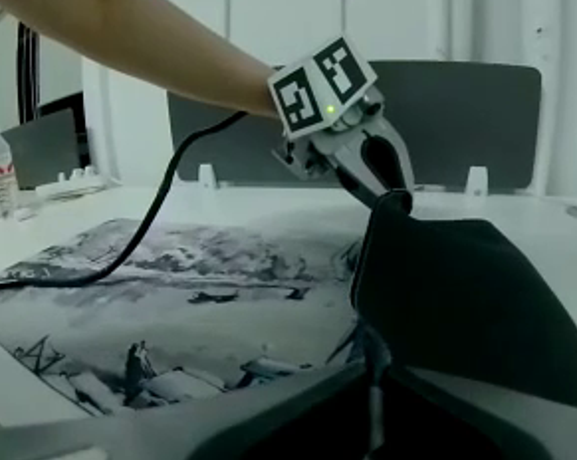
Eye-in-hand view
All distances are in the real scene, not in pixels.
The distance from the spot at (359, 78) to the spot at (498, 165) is 377 millimeters.
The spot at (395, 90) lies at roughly 492 millimeters from the camera.
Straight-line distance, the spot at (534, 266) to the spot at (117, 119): 1132 millimeters.
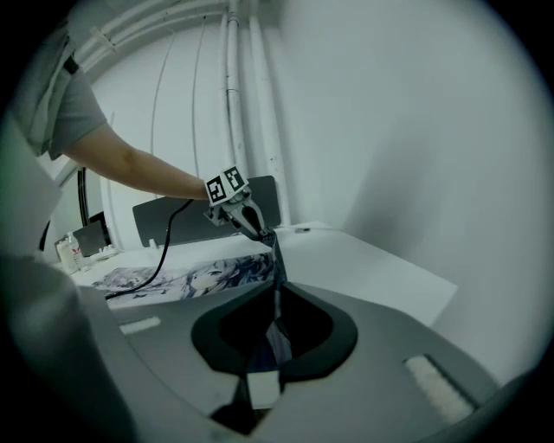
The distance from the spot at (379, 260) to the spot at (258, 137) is 744 millimeters.
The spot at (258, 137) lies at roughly 635 millimeters from the camera.
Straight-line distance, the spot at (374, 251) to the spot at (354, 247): 54 millimeters.
